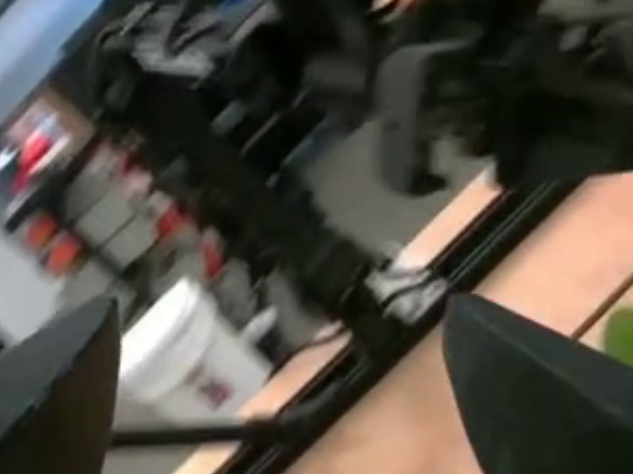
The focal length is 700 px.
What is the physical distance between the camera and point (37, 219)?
2.596 m

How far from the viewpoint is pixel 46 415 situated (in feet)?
0.231

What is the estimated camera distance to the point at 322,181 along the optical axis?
4.254 m

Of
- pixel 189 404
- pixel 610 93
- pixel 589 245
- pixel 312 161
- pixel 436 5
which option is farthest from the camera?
pixel 312 161

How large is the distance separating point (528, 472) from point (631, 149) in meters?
0.212

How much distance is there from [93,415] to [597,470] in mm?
58

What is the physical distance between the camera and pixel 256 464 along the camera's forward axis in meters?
0.772

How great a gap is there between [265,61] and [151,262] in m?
2.570

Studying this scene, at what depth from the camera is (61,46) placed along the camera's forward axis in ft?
14.521

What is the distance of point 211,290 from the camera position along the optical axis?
117.42 inches

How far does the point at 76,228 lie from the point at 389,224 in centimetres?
136.9

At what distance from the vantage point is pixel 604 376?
0.081m

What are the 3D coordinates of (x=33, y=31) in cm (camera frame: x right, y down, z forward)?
(-189.4, -137.9, 435.6)

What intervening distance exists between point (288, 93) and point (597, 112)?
0.185 metres

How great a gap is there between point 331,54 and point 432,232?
0.567 metres

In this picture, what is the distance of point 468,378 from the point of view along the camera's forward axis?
10.2cm

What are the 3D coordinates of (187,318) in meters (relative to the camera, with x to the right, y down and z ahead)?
(-0.455, 0.284, 2.401)

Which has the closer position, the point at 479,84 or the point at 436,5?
the point at 479,84

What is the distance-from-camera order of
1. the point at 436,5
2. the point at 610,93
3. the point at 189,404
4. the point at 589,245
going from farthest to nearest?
1. the point at 189,404
2. the point at 589,245
3. the point at 436,5
4. the point at 610,93

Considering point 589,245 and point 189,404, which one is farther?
point 189,404

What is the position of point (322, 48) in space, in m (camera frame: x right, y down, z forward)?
(0.002, -0.099, 0.363)

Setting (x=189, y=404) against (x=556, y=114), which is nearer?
(x=556, y=114)

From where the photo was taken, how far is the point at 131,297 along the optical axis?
2751mm
